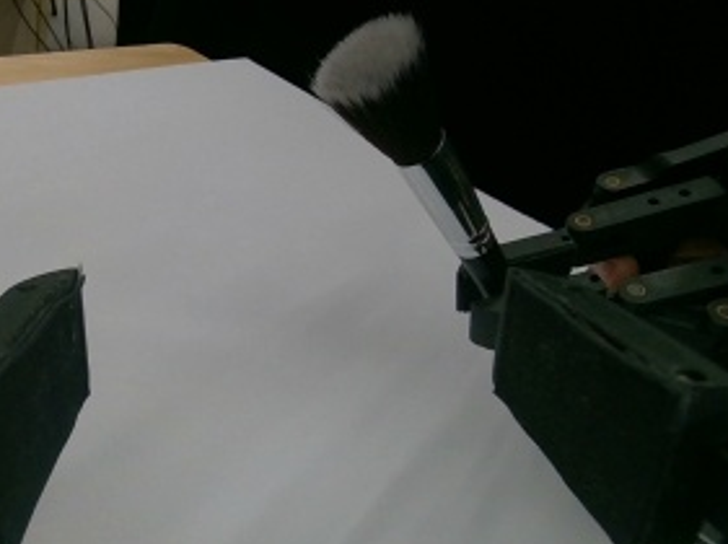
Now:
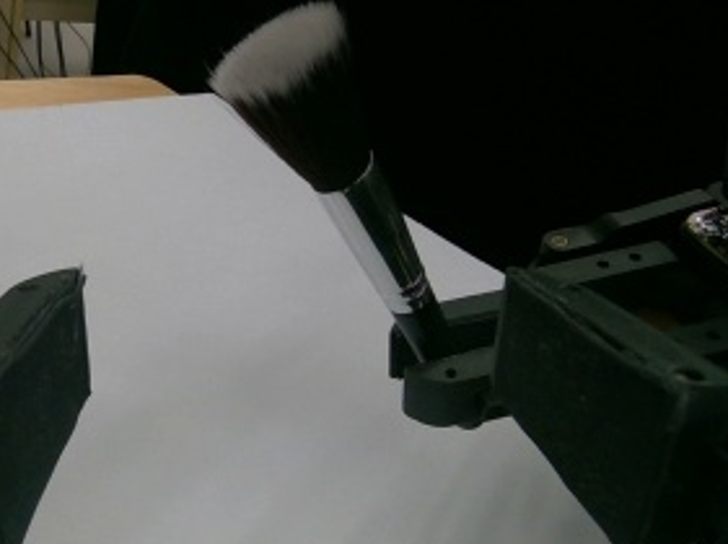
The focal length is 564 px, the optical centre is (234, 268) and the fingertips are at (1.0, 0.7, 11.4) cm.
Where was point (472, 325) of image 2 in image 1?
[531, 262]
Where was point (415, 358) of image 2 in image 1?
[481, 295]
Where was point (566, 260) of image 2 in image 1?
[617, 199]
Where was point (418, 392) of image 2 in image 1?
[483, 322]
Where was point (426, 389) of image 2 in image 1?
[490, 320]
